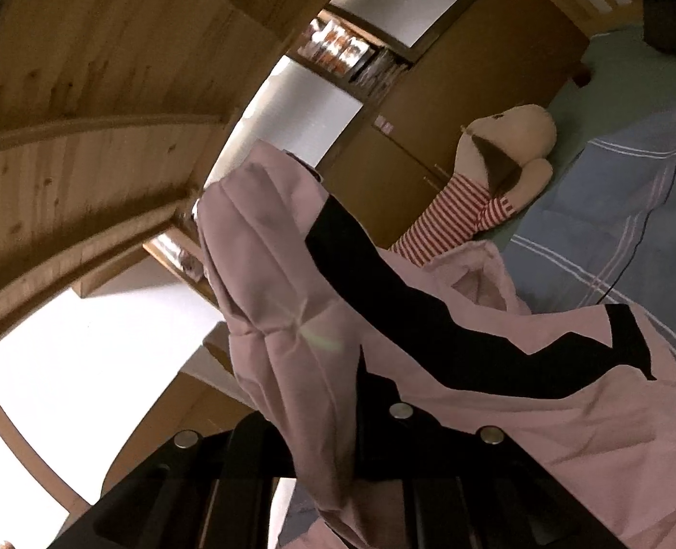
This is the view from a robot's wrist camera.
Taking depth into account, what's the distance between the spot at pixel column 389, row 135 and the spot at pixel column 217, row 383? I need it in cm. Leave out the unit.
104.8
Need depth of the spot at pixel column 217, row 383 from the camera. I need it in cm. Leave out the unit.
83.7
Which one is farther, camera-wise: the spot at pixel column 223, row 341 or the spot at pixel column 161, row 129?
spot at pixel column 223, row 341
What's the camera depth reading for the spot at pixel column 133, row 280? I need it in cm. Leave out the unit.
217.3
Give the depth of the spot at pixel column 189, row 419 relative to the camera. I need it in cm. Leave out the unit.
69.8
